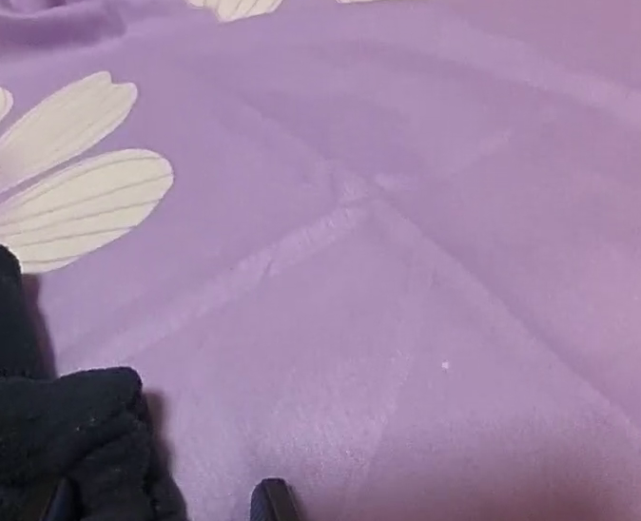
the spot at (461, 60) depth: 21 cm
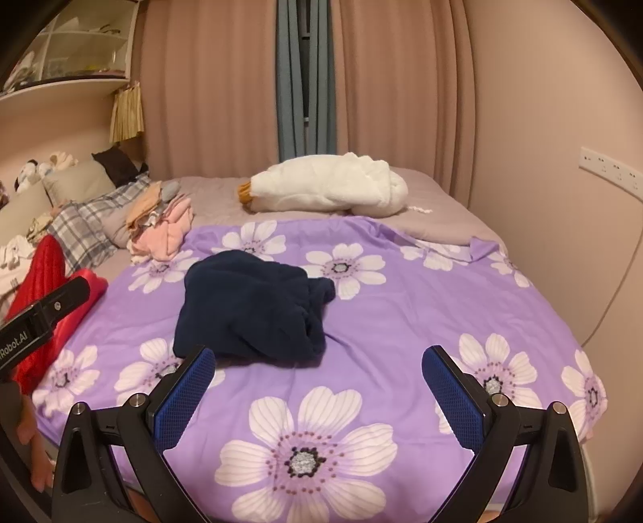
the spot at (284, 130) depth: 118 cm
